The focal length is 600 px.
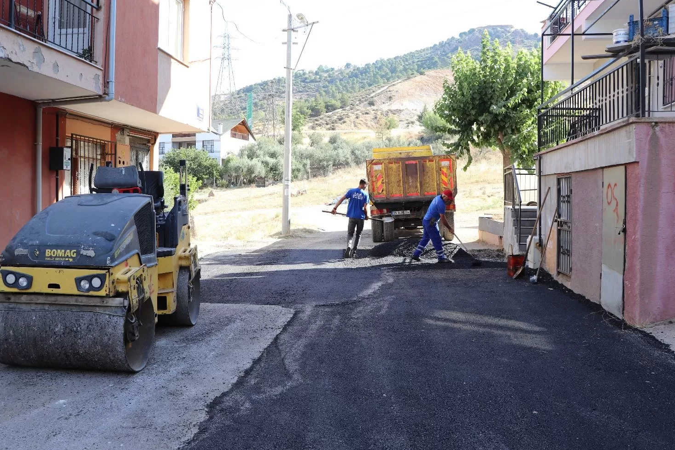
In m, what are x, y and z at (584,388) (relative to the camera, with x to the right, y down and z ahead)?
(2.09, 1.39, 5.12)

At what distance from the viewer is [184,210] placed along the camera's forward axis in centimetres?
762

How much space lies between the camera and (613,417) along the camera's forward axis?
4.50 m

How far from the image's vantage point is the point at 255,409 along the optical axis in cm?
458

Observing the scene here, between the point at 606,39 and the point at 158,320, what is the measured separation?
1302 cm

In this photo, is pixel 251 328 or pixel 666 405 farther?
pixel 251 328

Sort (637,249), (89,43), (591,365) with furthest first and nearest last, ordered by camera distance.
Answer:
(89,43)
(637,249)
(591,365)

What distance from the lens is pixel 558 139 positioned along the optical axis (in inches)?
459

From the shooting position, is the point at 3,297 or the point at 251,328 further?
the point at 251,328

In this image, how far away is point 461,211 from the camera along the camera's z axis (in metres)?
31.1

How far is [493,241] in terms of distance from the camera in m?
16.8

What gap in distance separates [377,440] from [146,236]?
10.6 feet

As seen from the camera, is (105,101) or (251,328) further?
(105,101)

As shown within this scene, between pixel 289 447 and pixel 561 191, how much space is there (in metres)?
8.22

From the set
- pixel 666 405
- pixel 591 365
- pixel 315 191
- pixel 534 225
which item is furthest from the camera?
pixel 315 191

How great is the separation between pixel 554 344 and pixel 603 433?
7.96 ft

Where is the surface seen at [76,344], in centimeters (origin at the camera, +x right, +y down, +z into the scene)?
(-220, 100, 504)

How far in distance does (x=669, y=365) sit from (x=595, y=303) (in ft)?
9.36

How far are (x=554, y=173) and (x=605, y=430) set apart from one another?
7380mm

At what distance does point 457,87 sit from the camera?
776 inches

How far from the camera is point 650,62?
11.5 metres

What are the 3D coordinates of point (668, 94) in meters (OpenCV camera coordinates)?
(6.41, -2.52, 11.69)

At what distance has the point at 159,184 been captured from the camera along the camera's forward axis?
7.54m
